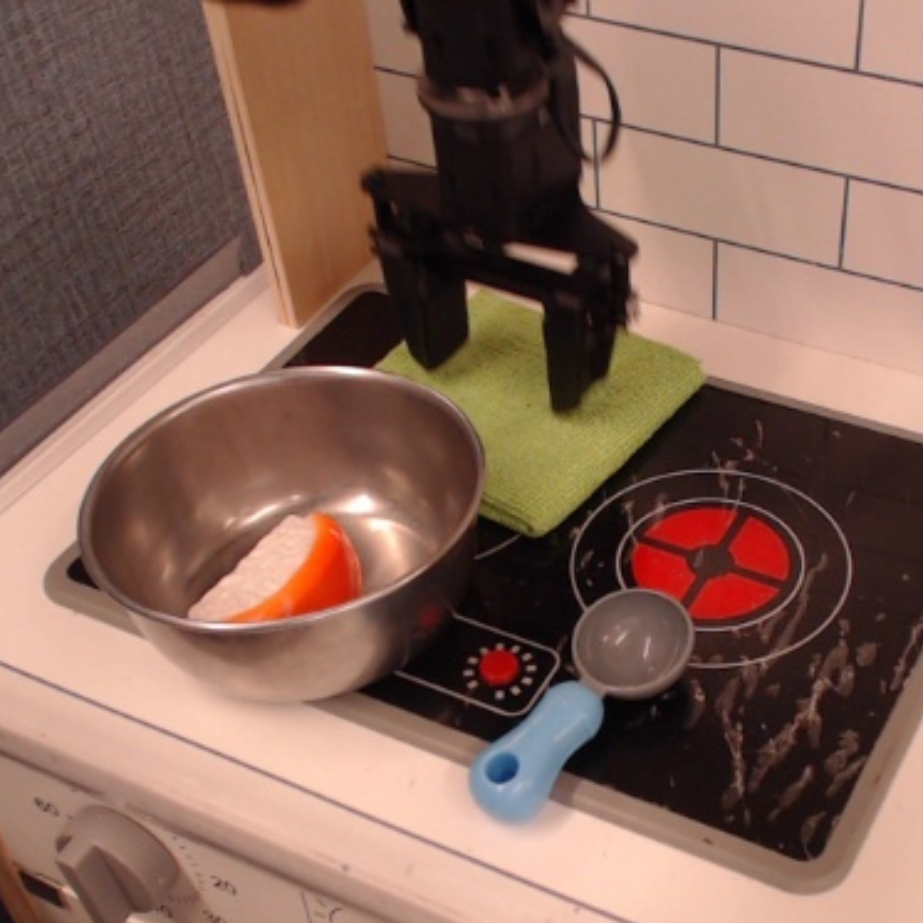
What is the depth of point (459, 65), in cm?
44.8
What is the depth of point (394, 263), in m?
0.51
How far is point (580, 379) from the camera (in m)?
0.51
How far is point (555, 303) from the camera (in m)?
0.49
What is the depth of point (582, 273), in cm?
48.7
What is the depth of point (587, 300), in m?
0.49
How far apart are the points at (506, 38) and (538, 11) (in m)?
0.01
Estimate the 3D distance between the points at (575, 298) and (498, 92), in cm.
6.8
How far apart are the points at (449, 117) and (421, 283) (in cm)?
7.8
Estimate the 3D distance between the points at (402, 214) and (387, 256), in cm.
1.6
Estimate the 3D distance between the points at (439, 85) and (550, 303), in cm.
7.5
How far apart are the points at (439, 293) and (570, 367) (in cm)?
6.2
